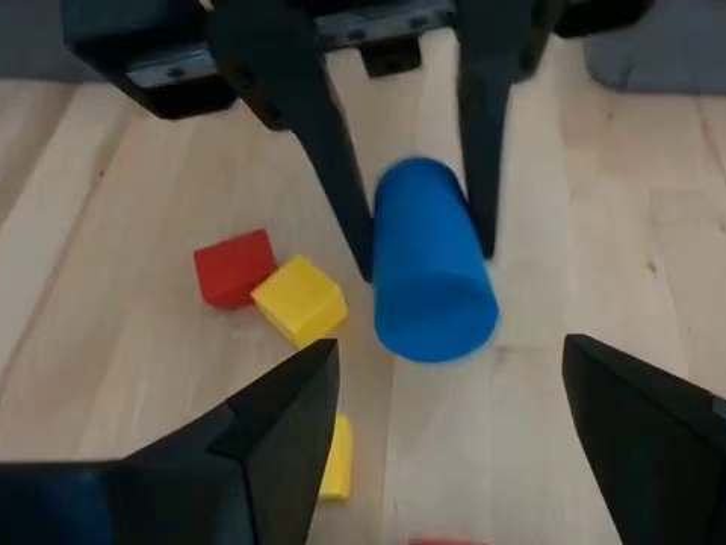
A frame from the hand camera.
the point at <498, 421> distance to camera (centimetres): 21.8
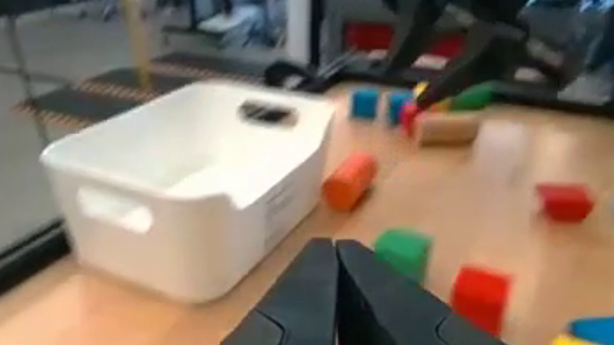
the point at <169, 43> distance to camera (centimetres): 448.5
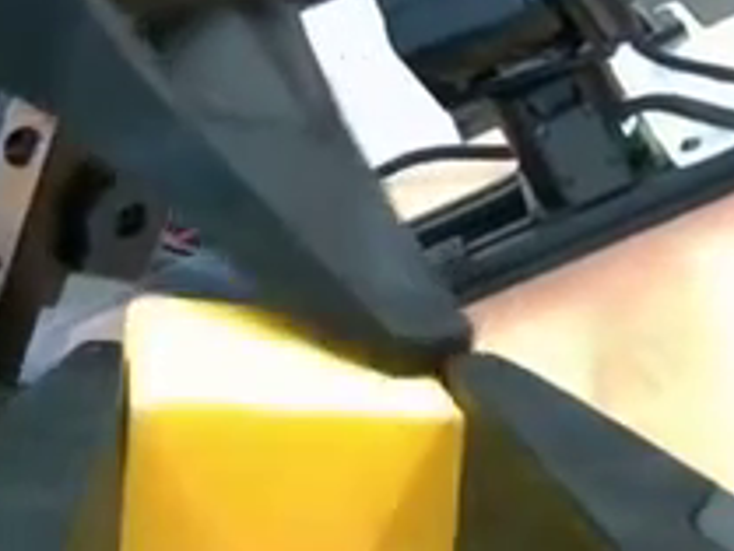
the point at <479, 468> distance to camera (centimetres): 9.5
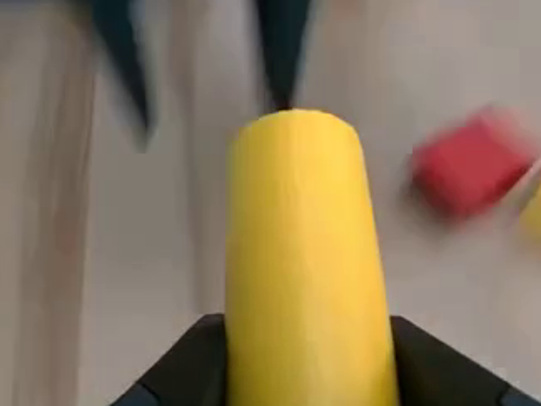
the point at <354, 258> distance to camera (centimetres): 9.1
